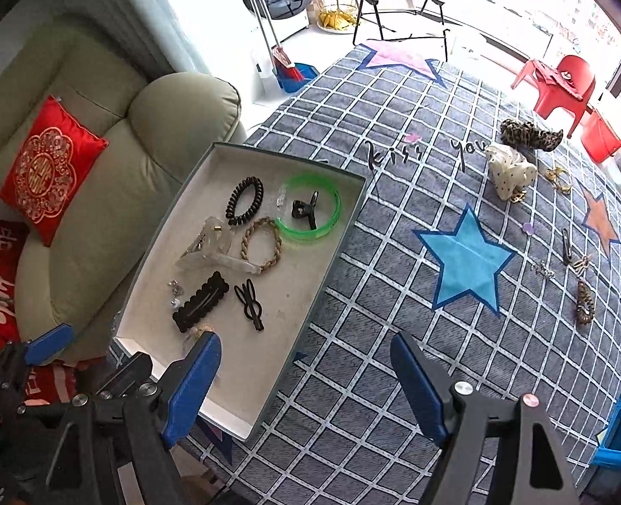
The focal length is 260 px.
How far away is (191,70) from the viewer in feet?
2.23

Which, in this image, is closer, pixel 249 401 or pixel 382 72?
pixel 249 401

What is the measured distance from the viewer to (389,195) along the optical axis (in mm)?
292

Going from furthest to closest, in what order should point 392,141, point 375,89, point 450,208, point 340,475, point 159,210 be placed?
point 159,210
point 375,89
point 392,141
point 450,208
point 340,475

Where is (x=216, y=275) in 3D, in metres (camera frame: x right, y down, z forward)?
(-0.103, 0.025, 0.276)

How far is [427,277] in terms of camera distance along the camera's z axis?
0.26m

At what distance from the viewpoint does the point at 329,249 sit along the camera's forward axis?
0.910 ft

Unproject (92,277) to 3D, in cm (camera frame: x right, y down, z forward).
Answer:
(-54.1, 5.3, 48.3)

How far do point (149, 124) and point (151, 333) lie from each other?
538mm

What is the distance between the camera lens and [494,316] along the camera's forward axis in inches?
9.12

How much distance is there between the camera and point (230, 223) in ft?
0.97

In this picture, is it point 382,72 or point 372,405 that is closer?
point 372,405

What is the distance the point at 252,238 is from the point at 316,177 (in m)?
0.10

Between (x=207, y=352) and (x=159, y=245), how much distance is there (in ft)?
0.81

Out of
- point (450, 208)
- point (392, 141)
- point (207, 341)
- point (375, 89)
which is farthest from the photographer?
point (375, 89)

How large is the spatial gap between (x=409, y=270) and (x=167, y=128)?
57.1 cm

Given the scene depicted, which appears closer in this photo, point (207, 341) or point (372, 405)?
point (207, 341)

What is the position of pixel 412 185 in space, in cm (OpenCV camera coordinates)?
(12.3, -8.2, 29.2)

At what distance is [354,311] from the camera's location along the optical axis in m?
0.26

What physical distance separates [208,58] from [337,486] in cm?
117.8

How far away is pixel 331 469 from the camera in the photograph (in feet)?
0.67

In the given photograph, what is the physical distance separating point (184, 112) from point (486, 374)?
70.6 cm

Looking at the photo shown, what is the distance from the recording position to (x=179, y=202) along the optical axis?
302 millimetres
